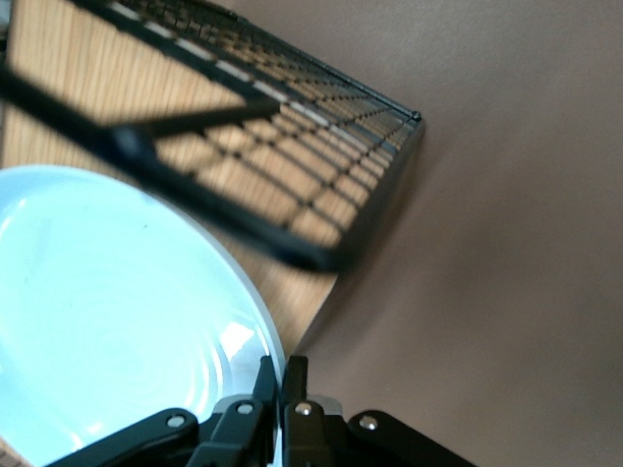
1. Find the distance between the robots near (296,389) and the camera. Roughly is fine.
I'd estimate 5 inches.
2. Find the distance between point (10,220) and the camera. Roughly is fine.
I'd estimate 7 inches.
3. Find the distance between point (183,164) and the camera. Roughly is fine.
I'd estimate 2 inches.
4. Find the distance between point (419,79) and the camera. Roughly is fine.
I'd estimate 10 inches.
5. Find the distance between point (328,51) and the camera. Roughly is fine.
I'd estimate 11 inches.
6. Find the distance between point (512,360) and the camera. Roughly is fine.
I'd estimate 12 inches.
